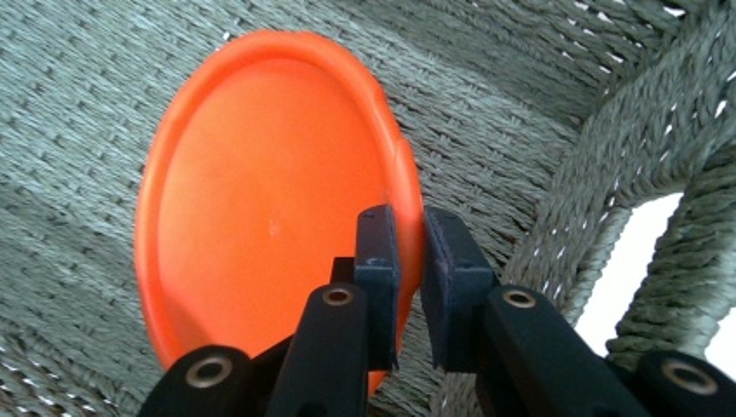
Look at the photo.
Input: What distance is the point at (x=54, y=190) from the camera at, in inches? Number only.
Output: 7.4
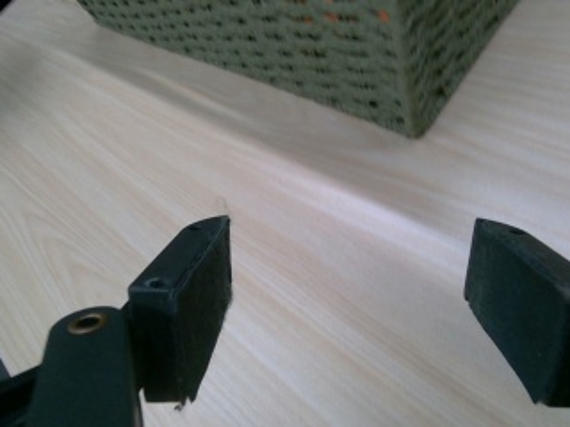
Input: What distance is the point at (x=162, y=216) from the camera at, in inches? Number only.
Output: 10.3
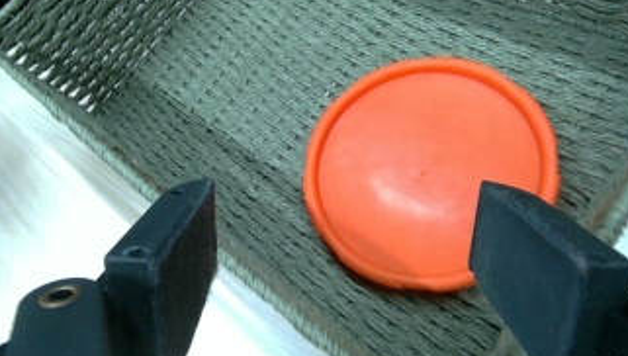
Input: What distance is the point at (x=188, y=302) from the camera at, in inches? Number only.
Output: 3.1
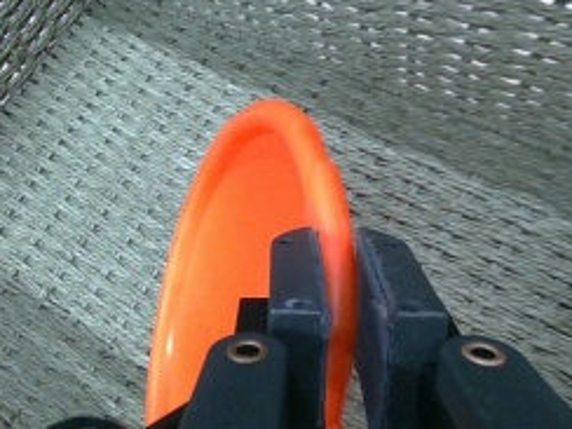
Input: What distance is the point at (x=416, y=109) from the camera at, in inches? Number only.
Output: 10.8
